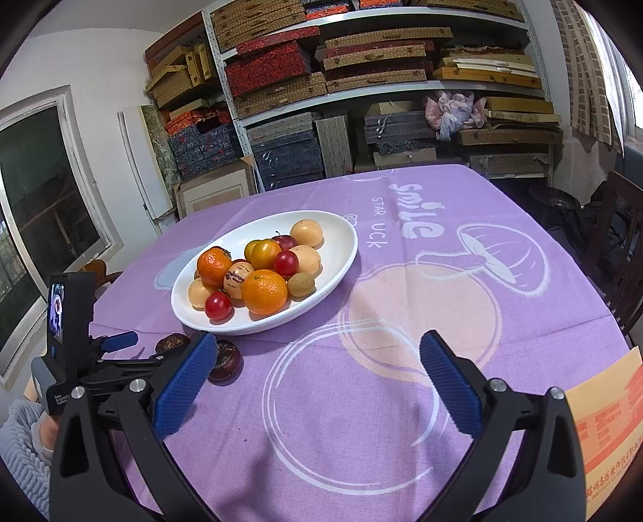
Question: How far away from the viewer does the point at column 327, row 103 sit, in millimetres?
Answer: ~1139 mm.

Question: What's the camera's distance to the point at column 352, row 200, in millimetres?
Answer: ~490 mm.

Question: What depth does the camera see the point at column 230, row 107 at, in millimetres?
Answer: ~1163 mm.

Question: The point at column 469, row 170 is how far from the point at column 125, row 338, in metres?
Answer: ~0.769 m.

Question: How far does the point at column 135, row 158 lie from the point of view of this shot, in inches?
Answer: ~45.5 in.

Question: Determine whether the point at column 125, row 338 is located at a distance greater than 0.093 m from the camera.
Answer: Yes.

